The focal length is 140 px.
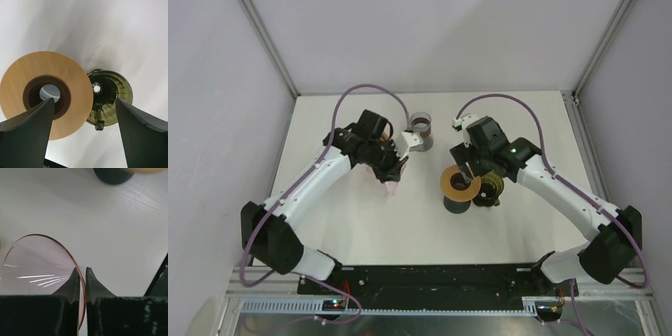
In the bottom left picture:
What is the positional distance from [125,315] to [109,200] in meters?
0.29

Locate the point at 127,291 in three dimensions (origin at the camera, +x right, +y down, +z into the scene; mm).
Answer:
(107, 98, 344)

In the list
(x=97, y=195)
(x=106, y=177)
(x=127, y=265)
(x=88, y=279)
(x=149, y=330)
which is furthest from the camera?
(x=127, y=265)

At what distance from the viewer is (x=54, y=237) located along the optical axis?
0.983 feet

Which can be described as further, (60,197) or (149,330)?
(60,197)

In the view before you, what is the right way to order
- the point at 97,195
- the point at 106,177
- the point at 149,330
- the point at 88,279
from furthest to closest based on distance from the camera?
the point at 97,195 > the point at 106,177 > the point at 88,279 > the point at 149,330

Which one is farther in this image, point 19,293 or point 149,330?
point 19,293

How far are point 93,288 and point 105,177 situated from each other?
247 millimetres

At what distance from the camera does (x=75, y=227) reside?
0.30 metres

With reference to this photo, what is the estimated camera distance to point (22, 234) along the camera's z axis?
0.29 meters

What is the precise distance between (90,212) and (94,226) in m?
0.03

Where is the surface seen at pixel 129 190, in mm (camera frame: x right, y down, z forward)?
(94, -128, 288)

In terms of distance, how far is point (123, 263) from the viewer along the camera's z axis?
1.068 ft

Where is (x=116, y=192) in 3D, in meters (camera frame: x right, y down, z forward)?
(0.068, -0.123, 0.287)

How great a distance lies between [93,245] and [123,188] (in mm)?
133

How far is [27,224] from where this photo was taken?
290 mm

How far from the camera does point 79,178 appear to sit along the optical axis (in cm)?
27.7

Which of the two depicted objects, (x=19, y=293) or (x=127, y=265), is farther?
(x=127, y=265)

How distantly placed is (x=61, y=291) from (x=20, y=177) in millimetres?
272

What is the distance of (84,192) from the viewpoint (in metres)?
0.28

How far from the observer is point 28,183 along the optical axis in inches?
10.72

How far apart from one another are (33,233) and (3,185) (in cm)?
10.6

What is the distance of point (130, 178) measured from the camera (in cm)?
27.8
